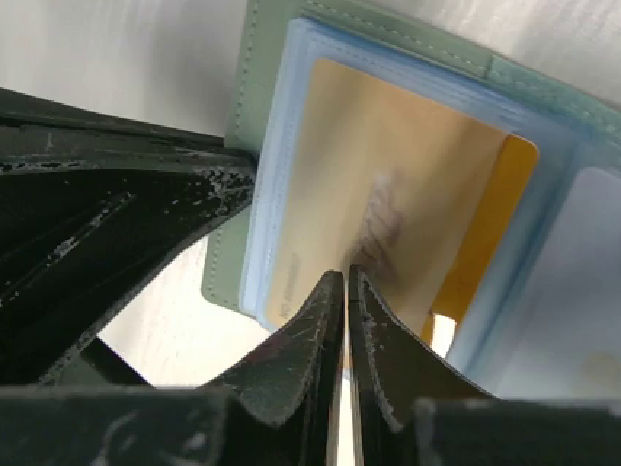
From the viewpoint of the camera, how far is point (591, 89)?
112mm

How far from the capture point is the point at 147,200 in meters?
0.14

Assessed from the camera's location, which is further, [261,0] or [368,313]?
[261,0]

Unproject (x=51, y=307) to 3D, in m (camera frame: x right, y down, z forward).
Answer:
(-0.061, 0.018, 0.142)

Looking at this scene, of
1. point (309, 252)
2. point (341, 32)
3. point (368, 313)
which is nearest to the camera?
point (368, 313)

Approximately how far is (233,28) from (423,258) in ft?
0.26

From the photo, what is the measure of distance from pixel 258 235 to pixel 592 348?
91 millimetres

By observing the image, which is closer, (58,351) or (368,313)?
(368,313)

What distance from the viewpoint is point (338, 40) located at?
0.13m

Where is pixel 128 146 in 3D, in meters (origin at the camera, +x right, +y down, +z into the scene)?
(-0.042, -0.020, 0.134)

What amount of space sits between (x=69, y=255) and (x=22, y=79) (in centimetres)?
10.7

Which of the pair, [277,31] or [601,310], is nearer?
[601,310]

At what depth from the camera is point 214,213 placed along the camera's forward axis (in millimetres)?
156

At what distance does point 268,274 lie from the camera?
0.17 m

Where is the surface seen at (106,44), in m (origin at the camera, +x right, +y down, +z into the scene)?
(-0.063, -0.059, 0.181)

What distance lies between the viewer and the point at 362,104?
13.1 centimetres

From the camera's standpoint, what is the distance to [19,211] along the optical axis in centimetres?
12.6

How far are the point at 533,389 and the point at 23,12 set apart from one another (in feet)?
0.65

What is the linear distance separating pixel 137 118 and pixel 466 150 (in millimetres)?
112

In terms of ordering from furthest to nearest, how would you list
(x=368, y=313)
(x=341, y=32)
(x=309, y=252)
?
1. (x=309, y=252)
2. (x=341, y=32)
3. (x=368, y=313)

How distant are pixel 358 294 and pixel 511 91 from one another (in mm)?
55

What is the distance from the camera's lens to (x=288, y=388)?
0.08m

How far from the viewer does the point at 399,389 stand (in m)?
0.08
